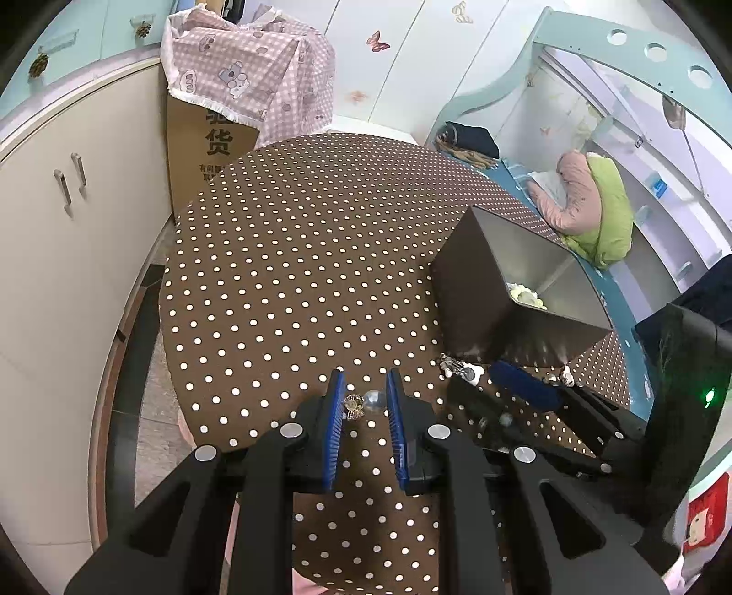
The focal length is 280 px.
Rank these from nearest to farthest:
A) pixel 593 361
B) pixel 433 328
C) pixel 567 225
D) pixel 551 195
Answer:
1. pixel 433 328
2. pixel 593 361
3. pixel 567 225
4. pixel 551 195

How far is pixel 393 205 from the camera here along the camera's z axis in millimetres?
285

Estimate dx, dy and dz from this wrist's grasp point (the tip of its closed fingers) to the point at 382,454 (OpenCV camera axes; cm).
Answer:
(0.9, 4.5, 0.9)

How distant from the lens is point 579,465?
3.44 inches

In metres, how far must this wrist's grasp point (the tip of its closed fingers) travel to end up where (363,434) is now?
0.036

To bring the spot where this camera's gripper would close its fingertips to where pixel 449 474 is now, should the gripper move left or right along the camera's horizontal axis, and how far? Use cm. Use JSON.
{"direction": "right", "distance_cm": 2.1}

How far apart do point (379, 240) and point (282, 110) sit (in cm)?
71.3

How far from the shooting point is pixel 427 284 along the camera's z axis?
8.98 inches

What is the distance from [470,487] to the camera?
5.6 centimetres

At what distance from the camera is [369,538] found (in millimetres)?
108

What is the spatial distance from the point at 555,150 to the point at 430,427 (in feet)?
7.477

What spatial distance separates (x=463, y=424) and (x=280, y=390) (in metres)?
0.114

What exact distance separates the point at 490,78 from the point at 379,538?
1.932 metres

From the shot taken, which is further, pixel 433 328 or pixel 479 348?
pixel 433 328

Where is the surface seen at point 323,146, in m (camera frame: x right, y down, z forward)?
(-0.058, -0.211, 0.327)

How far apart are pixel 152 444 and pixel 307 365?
2.626 feet

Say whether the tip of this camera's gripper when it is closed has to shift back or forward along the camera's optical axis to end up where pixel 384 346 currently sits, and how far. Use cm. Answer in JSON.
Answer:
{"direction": "forward", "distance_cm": 5.1}

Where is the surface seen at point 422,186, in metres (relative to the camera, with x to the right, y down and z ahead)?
(0.071, -0.156, 0.338)

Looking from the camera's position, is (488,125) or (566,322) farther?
(488,125)

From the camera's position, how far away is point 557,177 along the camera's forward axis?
1.276 metres

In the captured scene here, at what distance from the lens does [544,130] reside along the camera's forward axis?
137.7 cm

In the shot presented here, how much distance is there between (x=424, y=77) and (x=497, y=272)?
164.3 centimetres

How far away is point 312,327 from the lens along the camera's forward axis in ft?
0.565

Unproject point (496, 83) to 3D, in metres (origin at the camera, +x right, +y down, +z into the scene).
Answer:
(0.763, -1.322, 1.152)

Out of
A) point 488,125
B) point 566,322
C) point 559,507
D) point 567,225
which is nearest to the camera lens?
point 559,507

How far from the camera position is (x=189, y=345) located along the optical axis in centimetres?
13.7

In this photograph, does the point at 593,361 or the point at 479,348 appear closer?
the point at 479,348
